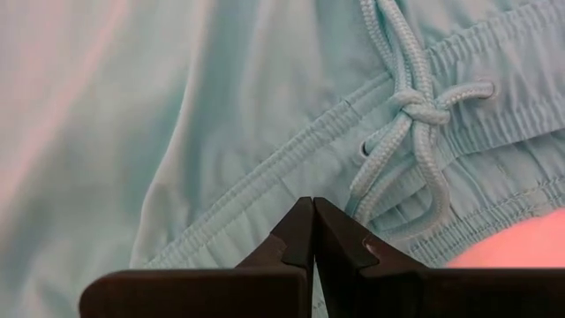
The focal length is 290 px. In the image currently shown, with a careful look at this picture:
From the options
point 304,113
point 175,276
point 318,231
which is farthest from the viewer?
point 304,113

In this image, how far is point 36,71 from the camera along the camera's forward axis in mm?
134

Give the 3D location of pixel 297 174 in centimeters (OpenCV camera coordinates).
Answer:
(0.5, 0.5, 12.0)

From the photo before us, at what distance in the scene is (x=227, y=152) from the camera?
124mm

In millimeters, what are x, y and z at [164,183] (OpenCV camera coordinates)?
(-52, 9, 124)

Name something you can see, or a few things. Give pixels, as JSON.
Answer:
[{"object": "knotted drawstring", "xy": [422, 108]}]

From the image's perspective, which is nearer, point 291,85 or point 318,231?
point 318,231

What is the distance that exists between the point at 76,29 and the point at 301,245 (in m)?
0.15

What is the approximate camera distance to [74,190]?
0.13 meters

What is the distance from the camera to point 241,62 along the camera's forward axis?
4.84 inches

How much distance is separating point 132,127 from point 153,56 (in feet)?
0.11

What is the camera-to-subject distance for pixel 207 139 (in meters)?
0.12

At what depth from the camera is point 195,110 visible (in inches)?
4.91

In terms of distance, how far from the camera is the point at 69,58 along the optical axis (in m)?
0.13

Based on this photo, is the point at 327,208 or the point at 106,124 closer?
the point at 327,208

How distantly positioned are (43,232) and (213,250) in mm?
87

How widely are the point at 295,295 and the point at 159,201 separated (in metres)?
0.11

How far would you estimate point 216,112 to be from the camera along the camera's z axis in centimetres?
12.5
